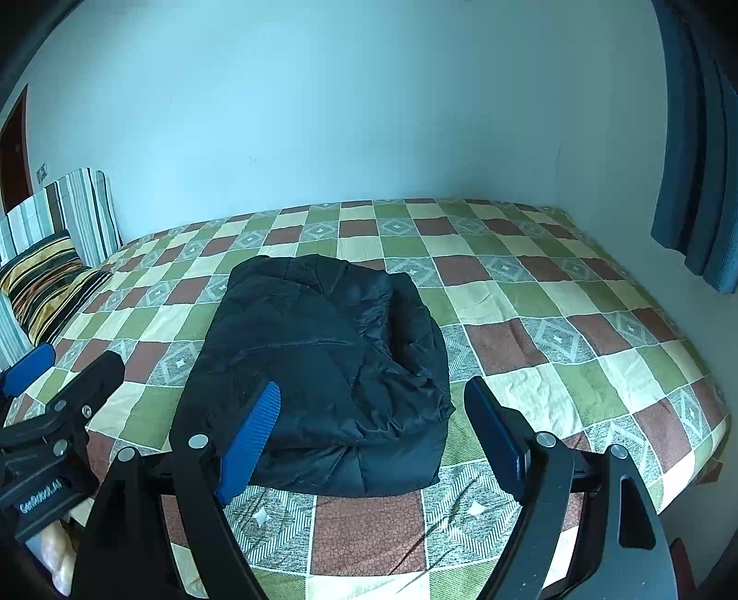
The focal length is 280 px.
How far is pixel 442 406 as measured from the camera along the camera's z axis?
8.22 inches

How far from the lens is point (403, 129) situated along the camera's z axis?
2.508ft

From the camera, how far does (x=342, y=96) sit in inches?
27.23

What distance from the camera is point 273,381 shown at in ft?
0.737

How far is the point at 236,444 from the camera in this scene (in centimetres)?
7.2

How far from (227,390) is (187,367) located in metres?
0.225

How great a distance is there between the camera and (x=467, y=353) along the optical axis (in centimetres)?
36.9

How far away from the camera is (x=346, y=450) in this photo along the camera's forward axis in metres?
0.212

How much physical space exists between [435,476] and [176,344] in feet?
1.500

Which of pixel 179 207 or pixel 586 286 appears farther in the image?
pixel 179 207

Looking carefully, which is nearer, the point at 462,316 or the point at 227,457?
the point at 227,457

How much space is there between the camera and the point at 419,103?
2.324 ft

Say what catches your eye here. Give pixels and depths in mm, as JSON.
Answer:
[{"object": "checked bedspread", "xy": [531, 296], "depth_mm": 462}]

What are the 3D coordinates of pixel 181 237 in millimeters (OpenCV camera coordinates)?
(-666, -250, 798)

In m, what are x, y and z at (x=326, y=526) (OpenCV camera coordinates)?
(-0.042, 0.196, 0.196)

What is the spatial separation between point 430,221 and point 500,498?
676mm

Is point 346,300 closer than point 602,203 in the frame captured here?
Yes

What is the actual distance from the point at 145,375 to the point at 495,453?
1.639ft
